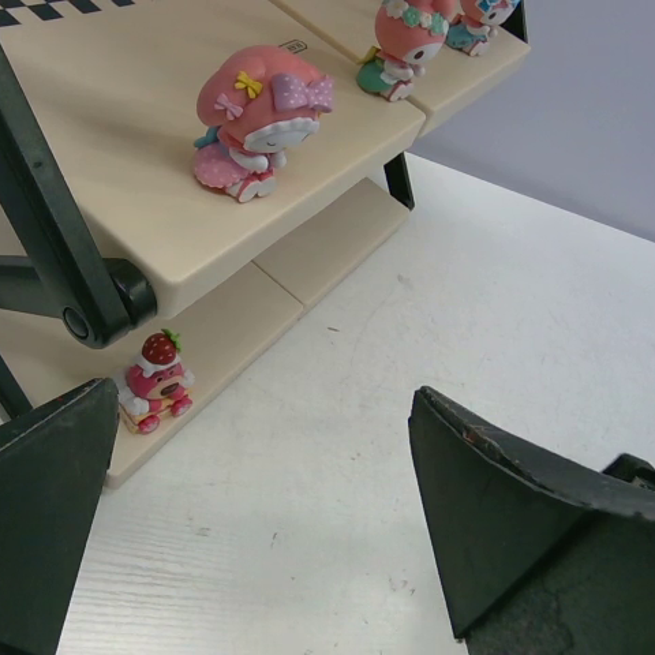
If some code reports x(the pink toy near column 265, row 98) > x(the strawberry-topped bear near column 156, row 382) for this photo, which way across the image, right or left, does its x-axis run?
Right.
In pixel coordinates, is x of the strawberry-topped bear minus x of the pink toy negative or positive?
Negative.
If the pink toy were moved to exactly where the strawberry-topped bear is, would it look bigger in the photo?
No.
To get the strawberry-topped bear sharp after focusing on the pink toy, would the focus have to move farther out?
Yes.
